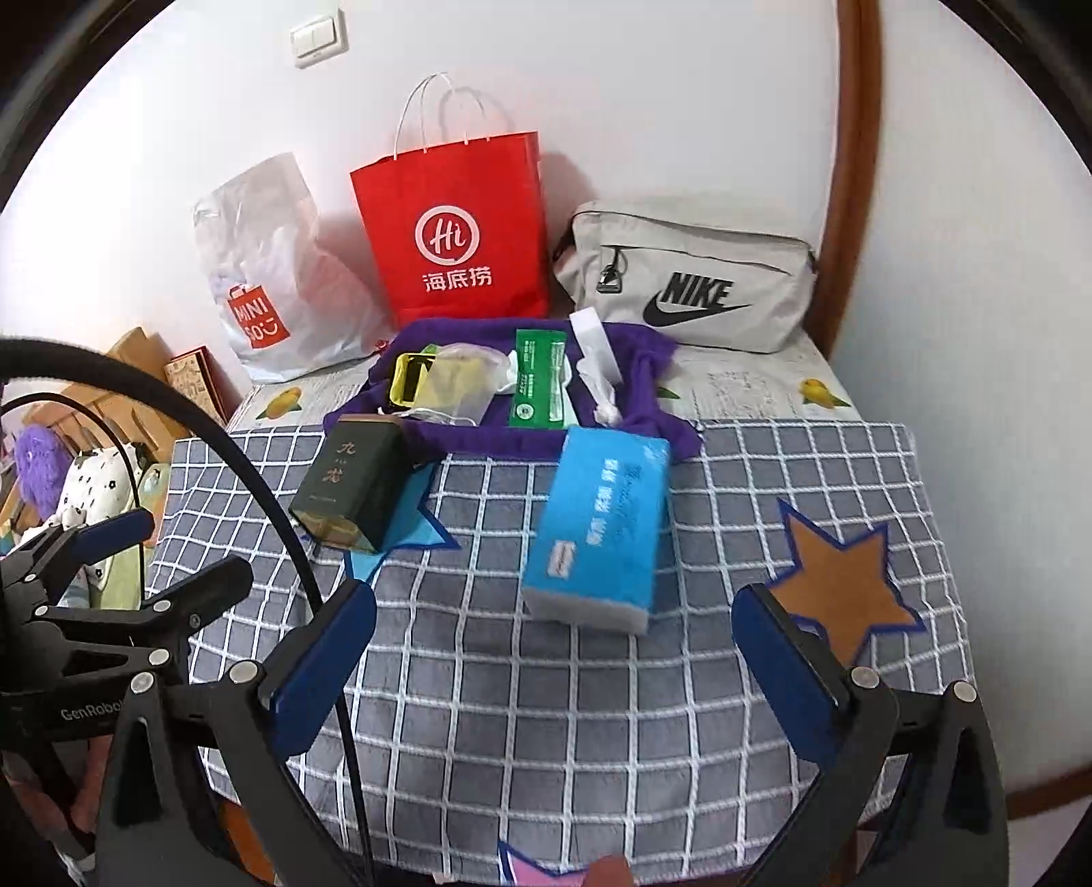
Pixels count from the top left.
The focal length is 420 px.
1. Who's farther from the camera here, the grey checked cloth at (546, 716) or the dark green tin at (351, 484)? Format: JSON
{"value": "dark green tin"}
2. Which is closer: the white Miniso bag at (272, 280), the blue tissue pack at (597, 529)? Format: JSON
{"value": "blue tissue pack"}
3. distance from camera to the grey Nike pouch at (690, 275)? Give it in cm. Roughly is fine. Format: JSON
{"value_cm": 47}
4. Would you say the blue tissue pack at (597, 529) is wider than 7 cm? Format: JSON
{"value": true}
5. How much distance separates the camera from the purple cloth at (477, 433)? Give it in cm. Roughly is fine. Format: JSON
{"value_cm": 40}
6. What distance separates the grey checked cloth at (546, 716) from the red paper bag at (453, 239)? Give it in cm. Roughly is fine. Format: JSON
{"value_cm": 53}
